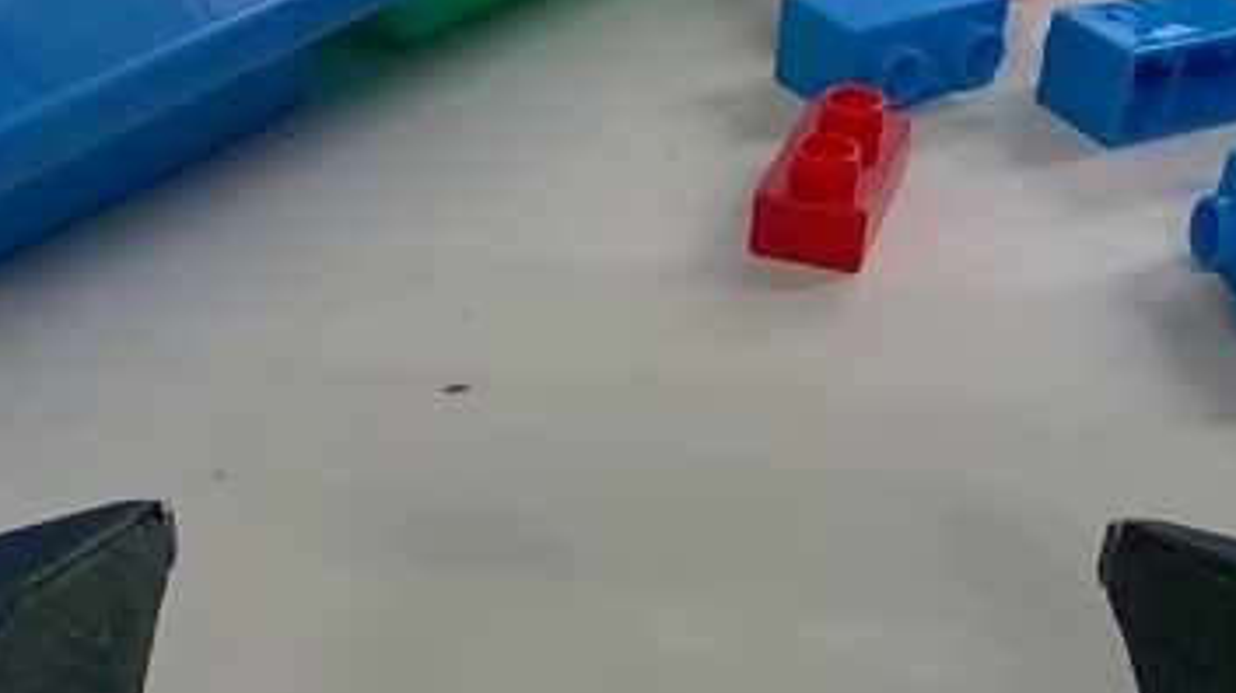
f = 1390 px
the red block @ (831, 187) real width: 1.6 centimeters
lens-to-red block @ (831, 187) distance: 18.9 centimeters
